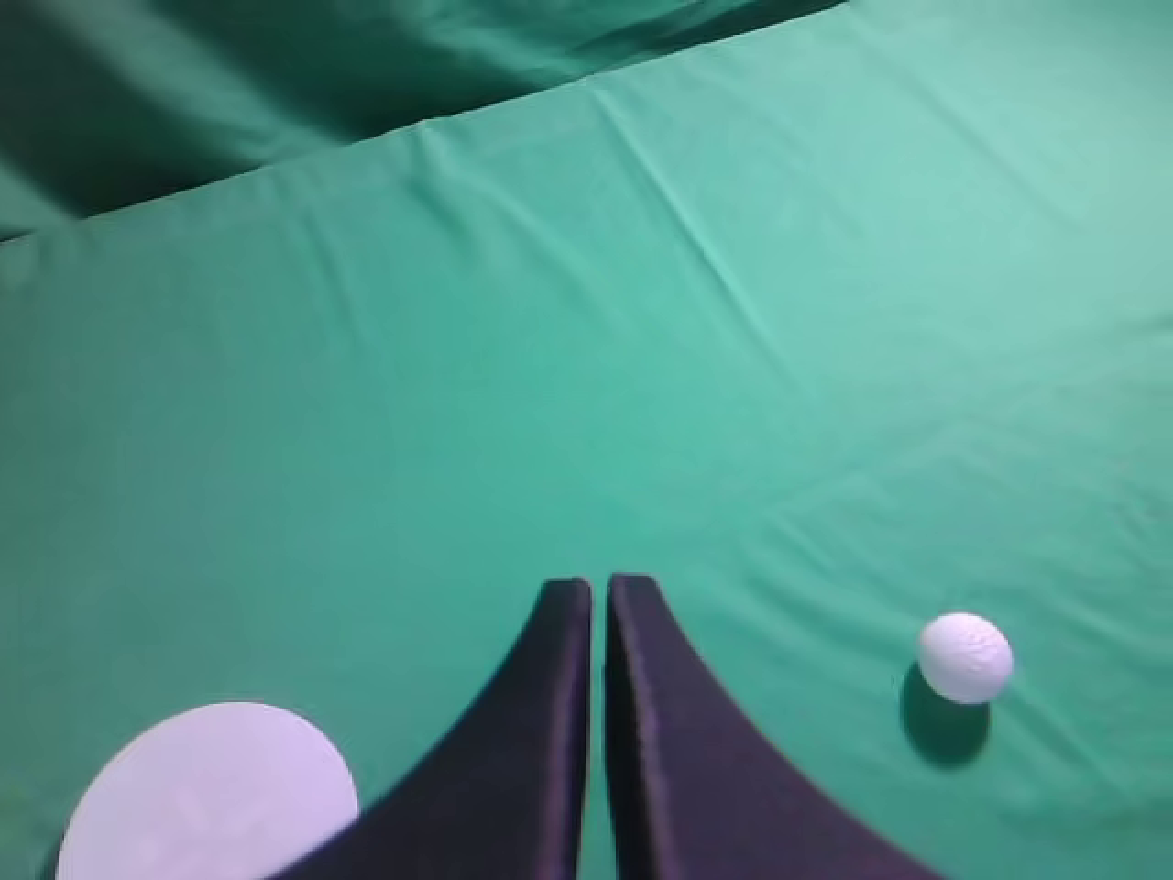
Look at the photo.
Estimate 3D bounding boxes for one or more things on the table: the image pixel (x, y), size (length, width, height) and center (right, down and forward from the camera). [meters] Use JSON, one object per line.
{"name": "white ball", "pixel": [963, 657], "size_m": [0.037, 0.033, 0.041], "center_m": [0.167, 0.103, 0.416]}

